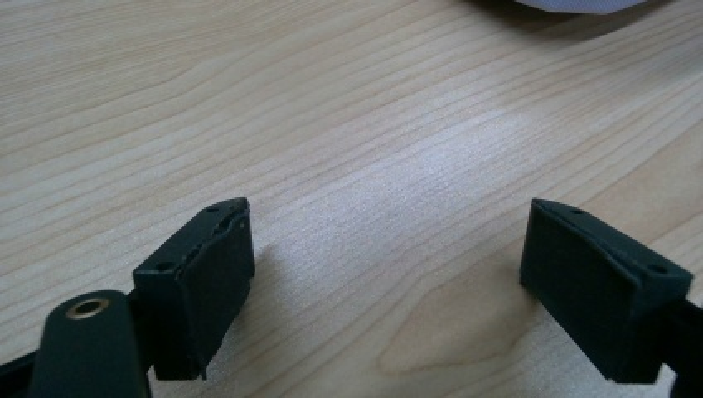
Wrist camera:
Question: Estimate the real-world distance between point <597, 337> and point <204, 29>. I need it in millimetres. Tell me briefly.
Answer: My estimate is 173 millimeters.

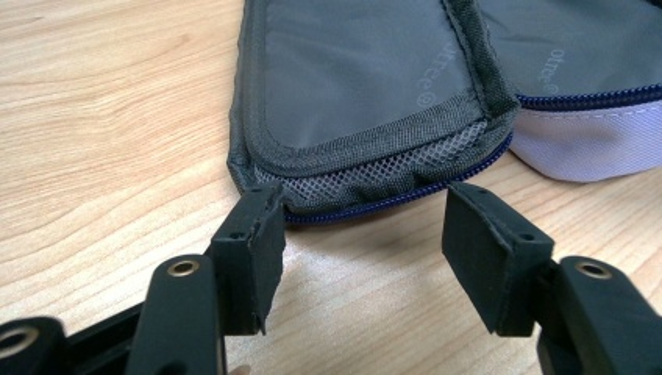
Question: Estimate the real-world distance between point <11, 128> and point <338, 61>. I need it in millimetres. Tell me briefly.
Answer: My estimate is 151 millimeters.

